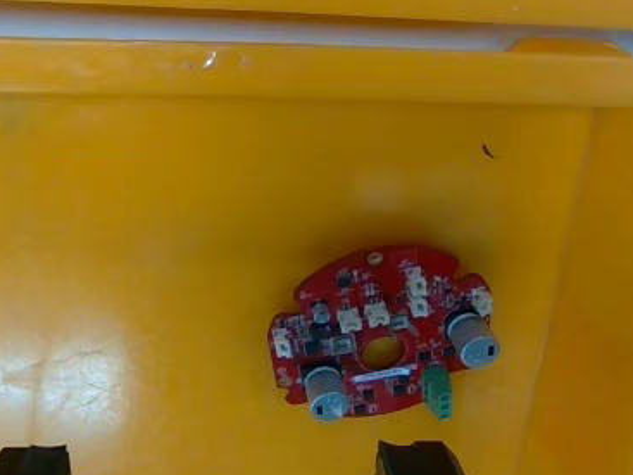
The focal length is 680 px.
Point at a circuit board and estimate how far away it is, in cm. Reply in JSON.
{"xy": [382, 325], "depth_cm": 26.7}
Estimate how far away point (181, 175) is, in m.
0.255
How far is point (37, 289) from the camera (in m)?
0.266
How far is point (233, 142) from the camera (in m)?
0.253
